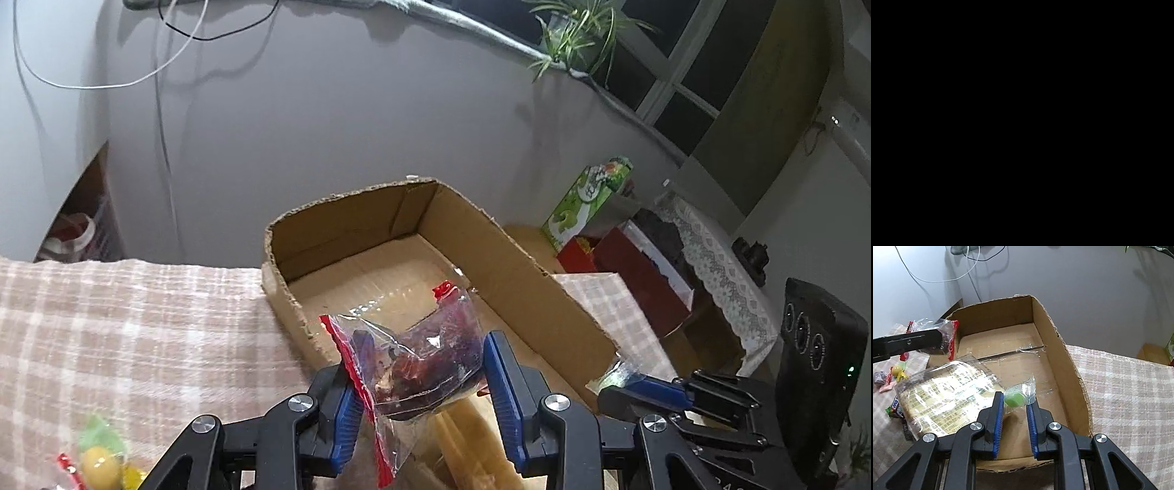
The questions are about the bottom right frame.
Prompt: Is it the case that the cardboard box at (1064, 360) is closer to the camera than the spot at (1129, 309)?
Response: yes

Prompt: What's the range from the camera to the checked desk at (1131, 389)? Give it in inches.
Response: about 7.3 inches

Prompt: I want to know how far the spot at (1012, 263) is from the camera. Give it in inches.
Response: about 19.4 inches

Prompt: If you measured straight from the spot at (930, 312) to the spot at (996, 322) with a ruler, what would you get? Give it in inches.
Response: about 18.0 inches

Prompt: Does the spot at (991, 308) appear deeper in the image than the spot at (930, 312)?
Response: no

